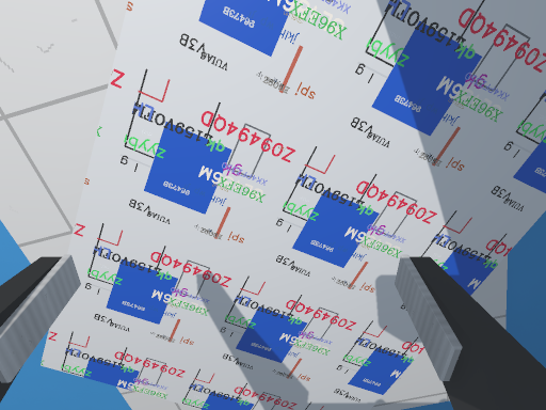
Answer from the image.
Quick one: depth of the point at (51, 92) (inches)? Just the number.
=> 5.7
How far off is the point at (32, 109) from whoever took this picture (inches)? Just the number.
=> 5.8
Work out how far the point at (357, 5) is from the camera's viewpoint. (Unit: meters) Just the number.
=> 0.131
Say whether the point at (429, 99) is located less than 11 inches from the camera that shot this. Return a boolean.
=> True
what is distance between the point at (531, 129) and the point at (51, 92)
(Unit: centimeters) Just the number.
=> 20.9
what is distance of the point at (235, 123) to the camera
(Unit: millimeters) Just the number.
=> 150
